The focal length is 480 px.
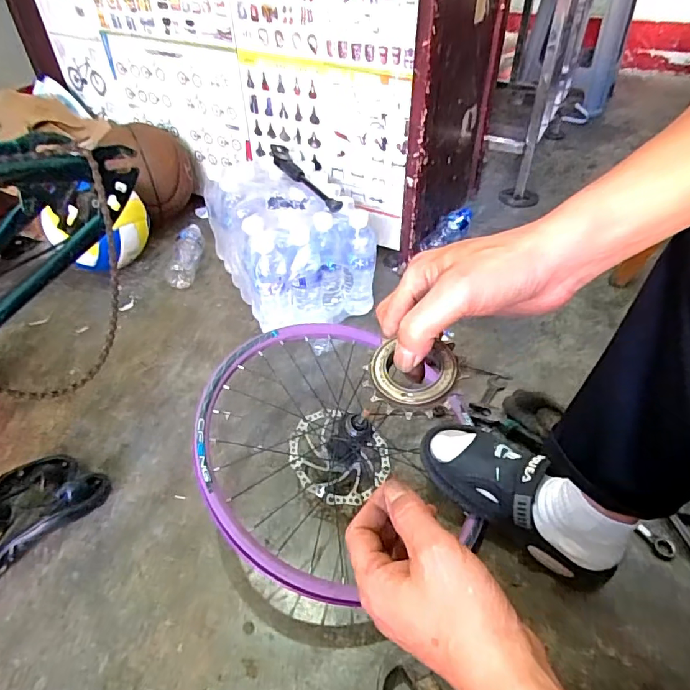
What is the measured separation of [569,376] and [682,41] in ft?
6.70

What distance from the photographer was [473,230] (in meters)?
1.27

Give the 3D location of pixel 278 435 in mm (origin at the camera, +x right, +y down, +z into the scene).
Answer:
(-110, 149, 798)

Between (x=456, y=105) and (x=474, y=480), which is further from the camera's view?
(x=456, y=105)

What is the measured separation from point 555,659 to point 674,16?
2407mm

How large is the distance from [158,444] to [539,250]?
67.4 centimetres

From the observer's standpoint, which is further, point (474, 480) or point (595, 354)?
point (595, 354)

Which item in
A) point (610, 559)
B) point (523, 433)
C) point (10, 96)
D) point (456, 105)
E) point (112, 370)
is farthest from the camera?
point (10, 96)

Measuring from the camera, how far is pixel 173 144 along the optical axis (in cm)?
121.3

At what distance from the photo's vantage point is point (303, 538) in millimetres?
662

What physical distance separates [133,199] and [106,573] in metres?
0.75

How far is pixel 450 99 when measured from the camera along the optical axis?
1.03m

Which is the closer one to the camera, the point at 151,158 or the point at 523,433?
the point at 523,433

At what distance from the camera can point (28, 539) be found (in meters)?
0.62

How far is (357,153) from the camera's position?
1026 mm

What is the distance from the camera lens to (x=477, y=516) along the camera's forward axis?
0.65m

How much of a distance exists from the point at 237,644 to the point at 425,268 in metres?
0.51

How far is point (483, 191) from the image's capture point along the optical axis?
141.6cm

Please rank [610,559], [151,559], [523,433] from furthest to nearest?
[523,433], [151,559], [610,559]

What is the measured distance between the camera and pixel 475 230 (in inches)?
50.94

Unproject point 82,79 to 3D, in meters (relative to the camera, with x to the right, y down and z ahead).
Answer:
(-0.692, -0.698, 1.274)

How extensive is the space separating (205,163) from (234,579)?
1018 millimetres

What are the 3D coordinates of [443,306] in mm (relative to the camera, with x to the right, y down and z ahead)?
(59, -23, 289)
